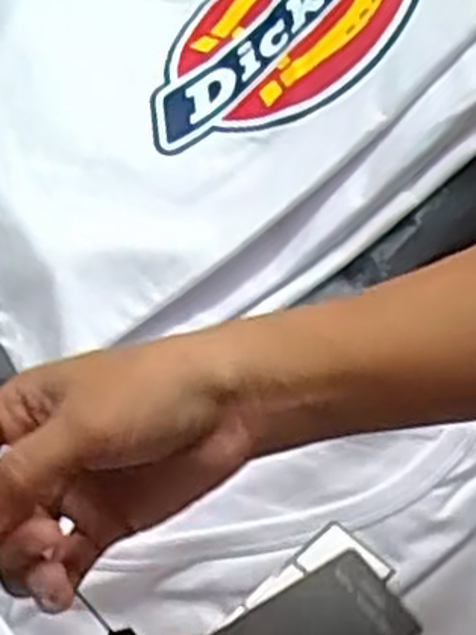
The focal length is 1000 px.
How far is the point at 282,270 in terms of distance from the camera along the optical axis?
560mm

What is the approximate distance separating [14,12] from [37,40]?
0.031 m

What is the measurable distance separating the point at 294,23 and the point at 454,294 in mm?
309

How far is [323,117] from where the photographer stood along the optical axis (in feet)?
1.879

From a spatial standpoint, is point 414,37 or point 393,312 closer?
point 393,312

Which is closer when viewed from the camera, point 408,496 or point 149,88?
point 408,496

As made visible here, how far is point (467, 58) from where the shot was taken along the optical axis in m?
0.553

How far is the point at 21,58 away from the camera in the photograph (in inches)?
24.63

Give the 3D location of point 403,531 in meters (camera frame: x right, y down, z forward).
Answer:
(0.079, 0.102, 0.479)

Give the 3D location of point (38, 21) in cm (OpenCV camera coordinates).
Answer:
(-12.9, -19.1, 63.8)

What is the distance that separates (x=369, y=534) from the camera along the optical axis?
1.576ft

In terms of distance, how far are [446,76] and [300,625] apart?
307mm

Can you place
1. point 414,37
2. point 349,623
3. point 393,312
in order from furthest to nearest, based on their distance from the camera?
point 414,37
point 349,623
point 393,312

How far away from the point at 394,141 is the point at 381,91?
31 mm

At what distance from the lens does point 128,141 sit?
23.10 inches

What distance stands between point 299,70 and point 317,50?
0.016 meters

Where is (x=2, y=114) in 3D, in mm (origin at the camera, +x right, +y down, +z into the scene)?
(-143, -123, 598)

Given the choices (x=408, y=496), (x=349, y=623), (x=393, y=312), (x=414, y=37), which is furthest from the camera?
(x=414, y=37)

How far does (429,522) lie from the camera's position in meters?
0.480

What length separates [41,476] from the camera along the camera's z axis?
305 millimetres

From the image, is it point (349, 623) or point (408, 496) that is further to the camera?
point (408, 496)

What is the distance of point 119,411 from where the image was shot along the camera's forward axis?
314 mm

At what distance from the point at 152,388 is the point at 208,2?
0.396 m
